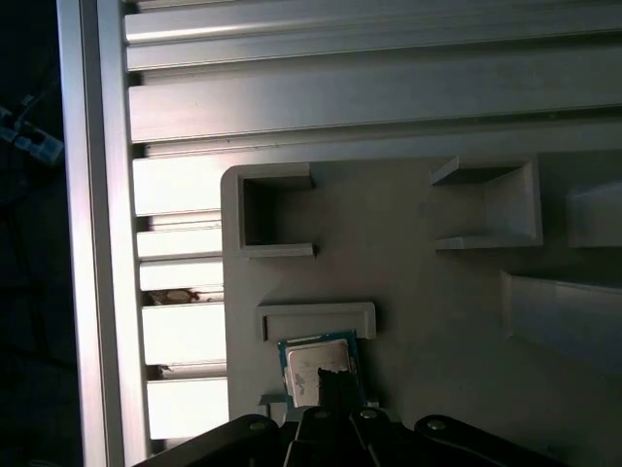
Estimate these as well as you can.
Going straight from the surface at (190, 129) to the surface at (531, 125) covers 18.2 cm.
The range from the camera to the surface at (607, 425) is 19.2 cm.
The surface at (17, 309) appears at a camera distance of 104.6 cm.
The scene depth at the surface at (190, 129) is 20.6 cm.
Along the camera's viewing axis, the surface at (531, 125) is 20.2 cm out.
